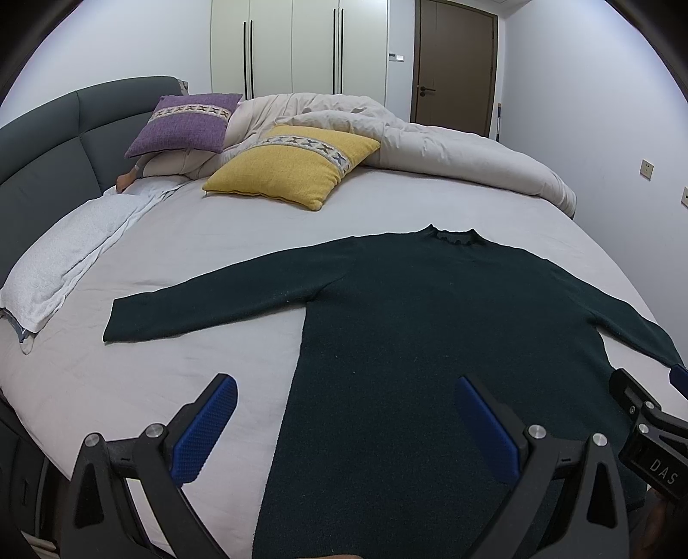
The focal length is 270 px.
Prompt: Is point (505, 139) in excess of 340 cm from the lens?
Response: nope

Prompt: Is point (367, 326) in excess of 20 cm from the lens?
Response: yep

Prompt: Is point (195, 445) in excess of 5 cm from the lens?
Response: yep

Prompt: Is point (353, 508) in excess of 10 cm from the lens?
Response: yep

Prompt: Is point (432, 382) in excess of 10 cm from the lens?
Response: yep

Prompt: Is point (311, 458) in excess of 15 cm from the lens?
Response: yep

